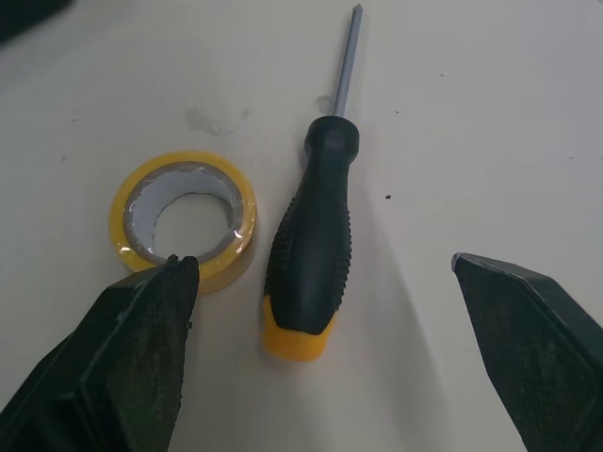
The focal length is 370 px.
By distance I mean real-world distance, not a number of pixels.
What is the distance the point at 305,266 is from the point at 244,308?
0.097 feet

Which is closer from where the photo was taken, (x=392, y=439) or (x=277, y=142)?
(x=392, y=439)

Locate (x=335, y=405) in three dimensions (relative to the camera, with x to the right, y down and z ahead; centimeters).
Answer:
(1.0, 5.5, 11.1)

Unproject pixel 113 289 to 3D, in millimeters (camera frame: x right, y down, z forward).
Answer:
(-36, 12, 70)

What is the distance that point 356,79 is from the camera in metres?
0.157

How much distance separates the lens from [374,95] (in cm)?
15.5

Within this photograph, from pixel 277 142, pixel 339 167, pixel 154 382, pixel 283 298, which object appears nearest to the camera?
pixel 154 382

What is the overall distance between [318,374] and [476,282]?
0.183ft

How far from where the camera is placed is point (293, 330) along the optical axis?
100 millimetres

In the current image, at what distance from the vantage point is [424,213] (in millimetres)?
137

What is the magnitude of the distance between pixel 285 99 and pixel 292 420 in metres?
0.118

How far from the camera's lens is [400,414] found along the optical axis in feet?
0.363

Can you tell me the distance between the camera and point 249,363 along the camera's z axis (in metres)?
0.114

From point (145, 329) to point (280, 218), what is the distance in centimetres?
7.2

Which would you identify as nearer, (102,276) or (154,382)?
(154,382)

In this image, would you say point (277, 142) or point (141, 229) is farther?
point (277, 142)

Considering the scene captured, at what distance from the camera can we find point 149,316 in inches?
2.69

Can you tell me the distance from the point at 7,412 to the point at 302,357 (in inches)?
2.58

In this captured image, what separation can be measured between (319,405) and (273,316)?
0.108 feet

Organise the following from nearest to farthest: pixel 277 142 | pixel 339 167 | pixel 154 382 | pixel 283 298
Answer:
pixel 154 382 → pixel 283 298 → pixel 339 167 → pixel 277 142

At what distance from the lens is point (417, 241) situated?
13.2 cm

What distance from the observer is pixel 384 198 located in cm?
13.8

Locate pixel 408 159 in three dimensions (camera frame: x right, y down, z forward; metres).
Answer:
(0.041, -0.026, 0.145)
